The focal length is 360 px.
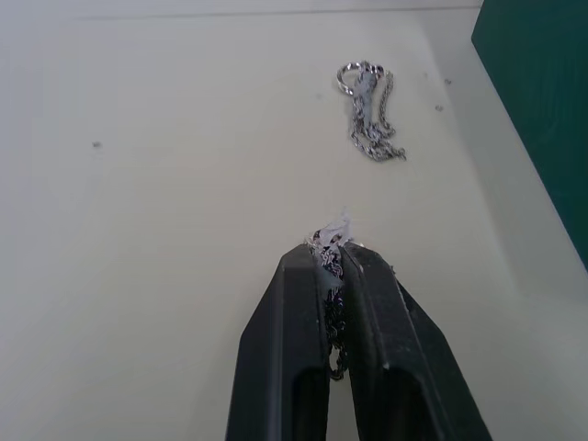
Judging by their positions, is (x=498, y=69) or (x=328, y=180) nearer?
(x=328, y=180)

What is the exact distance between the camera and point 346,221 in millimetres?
126

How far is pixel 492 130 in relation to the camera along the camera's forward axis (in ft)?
0.520

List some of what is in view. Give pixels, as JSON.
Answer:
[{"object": "thin chain", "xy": [335, 317]}]

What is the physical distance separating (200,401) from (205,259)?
43 millimetres

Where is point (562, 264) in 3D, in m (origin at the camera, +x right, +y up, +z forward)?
(0.088, -0.015, 0.116)

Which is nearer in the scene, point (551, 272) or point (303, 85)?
point (551, 272)

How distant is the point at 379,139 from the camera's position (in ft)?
0.505

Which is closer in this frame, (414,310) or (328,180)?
(414,310)

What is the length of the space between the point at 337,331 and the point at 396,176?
0.079m

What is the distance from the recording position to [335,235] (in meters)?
0.113

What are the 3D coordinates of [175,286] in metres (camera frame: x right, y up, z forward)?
(-0.037, -0.021, 0.113)

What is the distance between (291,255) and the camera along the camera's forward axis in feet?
0.280

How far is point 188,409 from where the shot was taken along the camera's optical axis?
9.1 cm

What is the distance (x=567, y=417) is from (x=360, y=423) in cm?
5.9

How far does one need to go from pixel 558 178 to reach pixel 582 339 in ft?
0.189

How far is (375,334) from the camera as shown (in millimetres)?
62

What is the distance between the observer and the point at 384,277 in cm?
7.5
